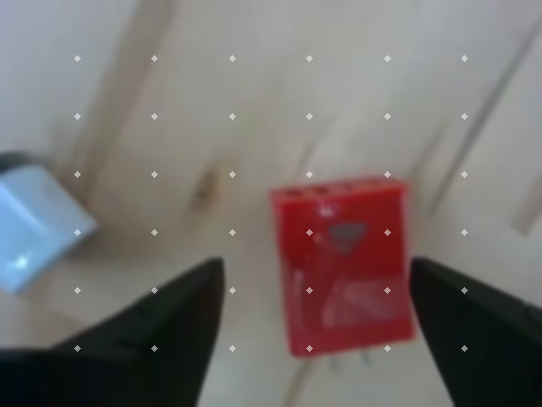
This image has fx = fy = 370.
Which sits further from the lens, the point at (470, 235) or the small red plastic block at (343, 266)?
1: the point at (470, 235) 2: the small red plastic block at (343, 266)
1
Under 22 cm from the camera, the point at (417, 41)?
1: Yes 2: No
1
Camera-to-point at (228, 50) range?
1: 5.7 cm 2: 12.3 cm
2
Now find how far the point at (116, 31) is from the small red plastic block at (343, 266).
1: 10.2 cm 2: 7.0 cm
1
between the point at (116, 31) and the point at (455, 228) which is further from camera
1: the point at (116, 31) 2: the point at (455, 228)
2
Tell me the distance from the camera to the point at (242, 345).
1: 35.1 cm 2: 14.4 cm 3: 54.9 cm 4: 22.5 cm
2
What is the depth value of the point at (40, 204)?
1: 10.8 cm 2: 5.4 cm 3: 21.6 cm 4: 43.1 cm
1
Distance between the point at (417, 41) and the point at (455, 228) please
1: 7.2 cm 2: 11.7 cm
1
